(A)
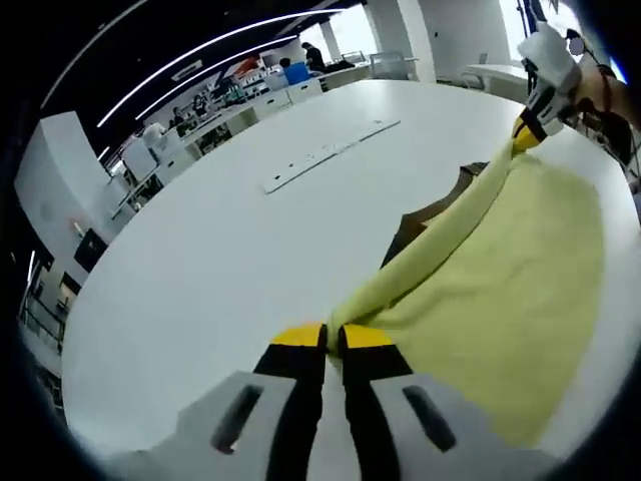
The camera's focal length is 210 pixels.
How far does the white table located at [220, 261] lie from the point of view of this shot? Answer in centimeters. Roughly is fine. 24 centimeters
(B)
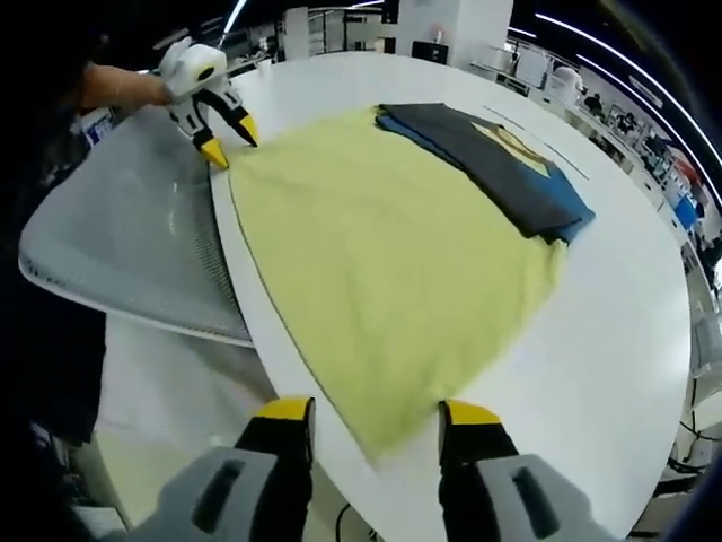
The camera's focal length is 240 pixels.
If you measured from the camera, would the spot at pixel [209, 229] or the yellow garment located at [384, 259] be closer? the yellow garment located at [384, 259]
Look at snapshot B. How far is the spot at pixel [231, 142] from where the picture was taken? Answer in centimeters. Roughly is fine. 28 centimeters
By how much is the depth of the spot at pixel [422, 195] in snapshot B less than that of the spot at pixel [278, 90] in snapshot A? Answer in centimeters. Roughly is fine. 162 centimeters
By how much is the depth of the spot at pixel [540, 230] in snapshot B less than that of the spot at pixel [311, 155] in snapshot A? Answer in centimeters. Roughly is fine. 17 centimeters
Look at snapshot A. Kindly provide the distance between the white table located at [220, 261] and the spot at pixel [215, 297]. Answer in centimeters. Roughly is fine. 5 centimeters
